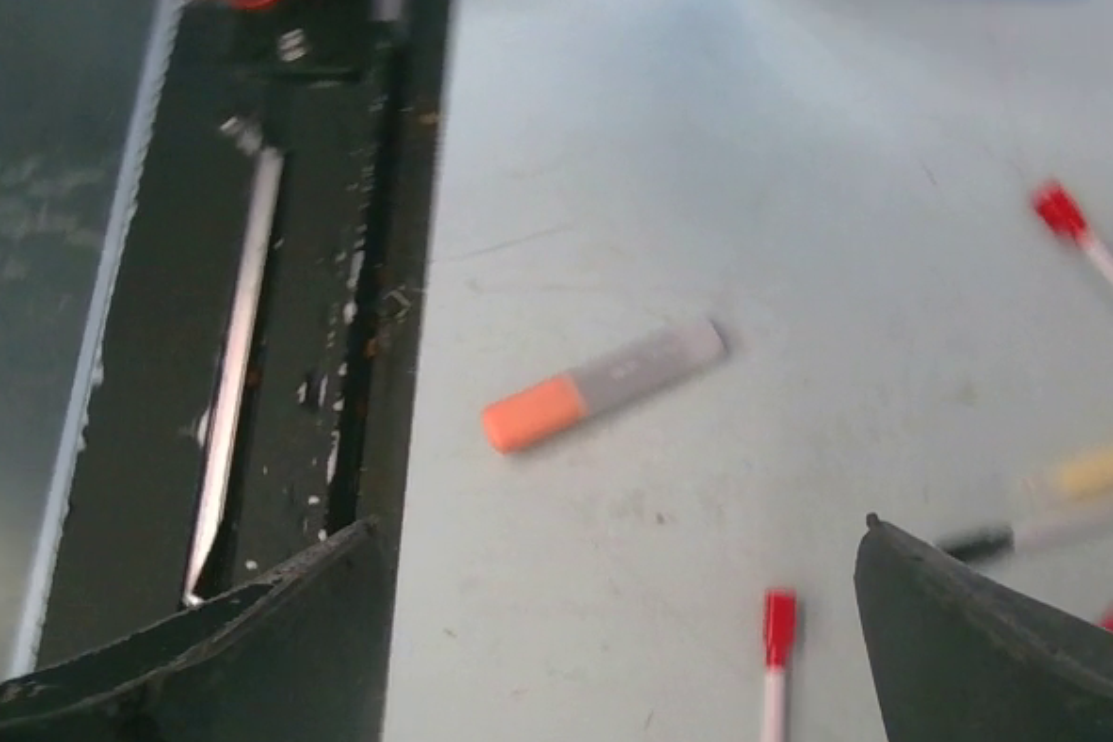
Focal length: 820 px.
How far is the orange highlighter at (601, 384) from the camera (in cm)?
38.9
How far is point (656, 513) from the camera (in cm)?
37.6
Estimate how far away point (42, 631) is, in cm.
34.8
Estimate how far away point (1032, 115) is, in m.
0.442
